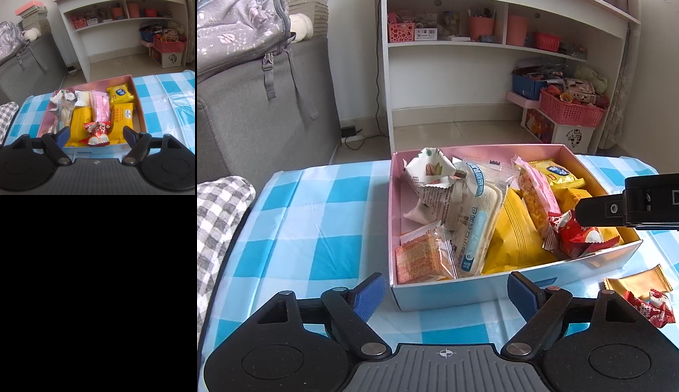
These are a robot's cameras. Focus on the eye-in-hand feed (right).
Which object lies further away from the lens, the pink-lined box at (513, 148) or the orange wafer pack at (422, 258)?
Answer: pink-lined box
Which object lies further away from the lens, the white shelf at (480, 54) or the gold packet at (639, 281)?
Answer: white shelf
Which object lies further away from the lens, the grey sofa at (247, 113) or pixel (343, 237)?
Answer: grey sofa at (247, 113)
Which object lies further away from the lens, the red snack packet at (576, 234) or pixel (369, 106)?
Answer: pixel (369, 106)
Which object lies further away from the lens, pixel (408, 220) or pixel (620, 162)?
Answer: pixel (620, 162)
